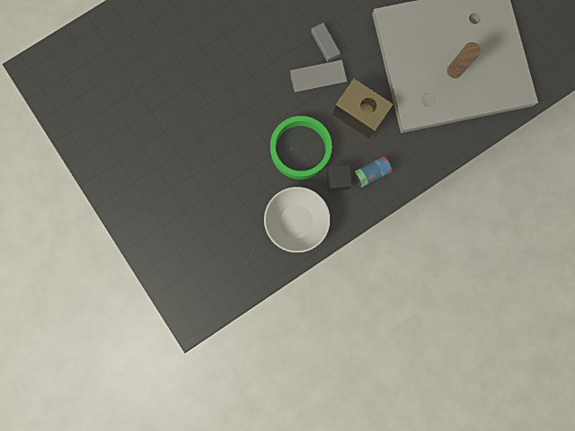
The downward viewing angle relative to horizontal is 84°.
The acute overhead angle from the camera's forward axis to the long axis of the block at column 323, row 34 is 29°.
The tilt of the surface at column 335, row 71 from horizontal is 0°.
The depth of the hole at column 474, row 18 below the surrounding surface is 0.015 m.
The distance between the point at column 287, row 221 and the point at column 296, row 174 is 0.071 m.
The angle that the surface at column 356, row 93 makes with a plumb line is 90°.
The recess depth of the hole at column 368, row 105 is 0.027 m.
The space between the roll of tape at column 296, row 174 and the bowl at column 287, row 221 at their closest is 0.020 m.
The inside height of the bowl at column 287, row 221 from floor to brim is 0.035 m.
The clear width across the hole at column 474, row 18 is 0.018 m.
